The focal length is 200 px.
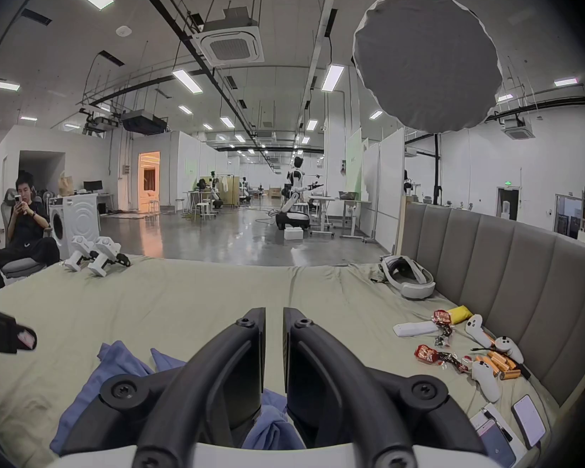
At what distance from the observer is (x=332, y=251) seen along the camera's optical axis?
294.6cm

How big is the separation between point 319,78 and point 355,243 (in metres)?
5.439

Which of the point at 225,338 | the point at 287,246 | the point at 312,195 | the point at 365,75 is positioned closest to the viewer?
the point at 225,338

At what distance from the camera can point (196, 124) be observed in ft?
21.383

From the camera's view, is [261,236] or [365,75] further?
[261,236]

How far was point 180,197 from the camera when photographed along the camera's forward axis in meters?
6.192

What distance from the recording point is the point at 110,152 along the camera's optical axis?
15.557ft

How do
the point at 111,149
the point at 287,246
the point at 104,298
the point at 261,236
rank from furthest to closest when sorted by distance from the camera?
1. the point at 111,149
2. the point at 261,236
3. the point at 287,246
4. the point at 104,298

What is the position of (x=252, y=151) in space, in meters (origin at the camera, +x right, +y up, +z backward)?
(-1.450, 3.053, -6.903)

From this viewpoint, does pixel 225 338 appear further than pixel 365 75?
No

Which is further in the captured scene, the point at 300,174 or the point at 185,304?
the point at 300,174

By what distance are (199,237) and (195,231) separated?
19.48 inches

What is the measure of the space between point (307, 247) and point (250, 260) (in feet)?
3.328

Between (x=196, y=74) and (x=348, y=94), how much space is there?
451.6 cm

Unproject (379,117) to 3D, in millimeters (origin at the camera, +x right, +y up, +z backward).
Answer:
(3271, 4193, -6149)

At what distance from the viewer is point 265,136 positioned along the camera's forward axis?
7.114m

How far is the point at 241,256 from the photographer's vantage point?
258.3 cm

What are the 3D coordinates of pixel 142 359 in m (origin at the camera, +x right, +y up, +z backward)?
(-0.335, -0.294, -0.317)

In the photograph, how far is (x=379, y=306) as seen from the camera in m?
0.640

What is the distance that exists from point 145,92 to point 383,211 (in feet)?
25.476

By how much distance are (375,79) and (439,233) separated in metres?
0.838

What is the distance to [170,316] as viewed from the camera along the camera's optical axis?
50.1 centimetres

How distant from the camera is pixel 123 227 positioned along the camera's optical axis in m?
3.775
